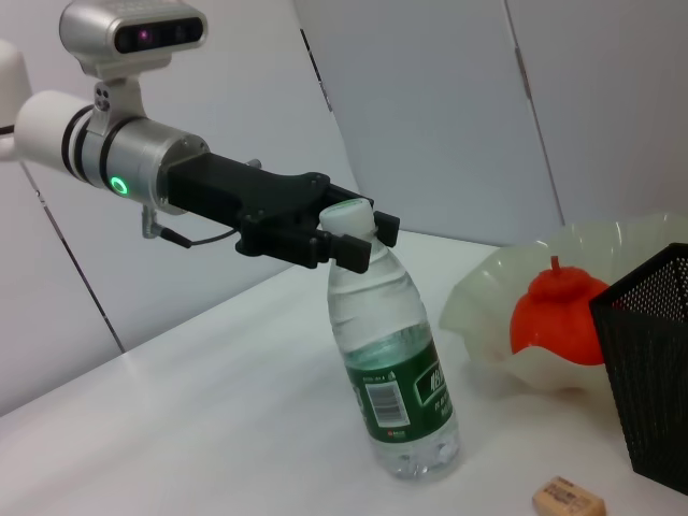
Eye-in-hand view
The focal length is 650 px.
How far away from the viewer does the orange @ (559,314) sit? Roughly is fine. Answer: ~455 millimetres
How far is the eraser @ (570,498) from me, looking through this camera? Roughly is fine. Answer: ~350 millimetres
Depth comparison between the spot at (486,449) and the pen holder @ (650,360): which is farther? Answer: the spot at (486,449)
Estimate the true distance between the spot at (124,334) and the fruit plate @ (478,312). Roughly is fine. Answer: ~547 millimetres
Which has the larger distance to the camera, the fruit plate @ (478,312) or the spot at (507,462)? Answer: the fruit plate @ (478,312)
Based on this photo, what's the distance between the eraser @ (570,498) and the pen holder @ (650,360)? Roughly is fine. Answer: ~90 millimetres
